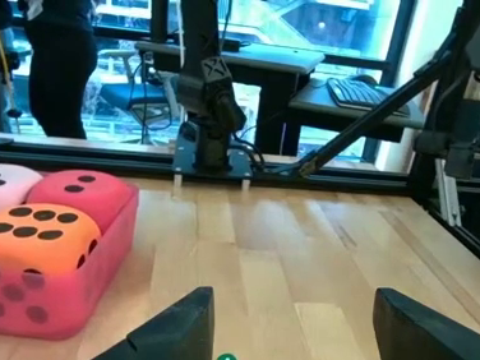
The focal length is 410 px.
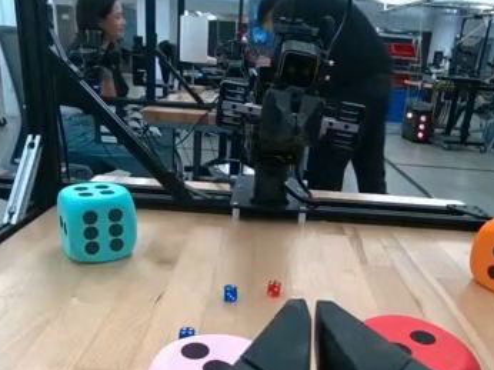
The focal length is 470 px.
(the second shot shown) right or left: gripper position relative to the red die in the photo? left
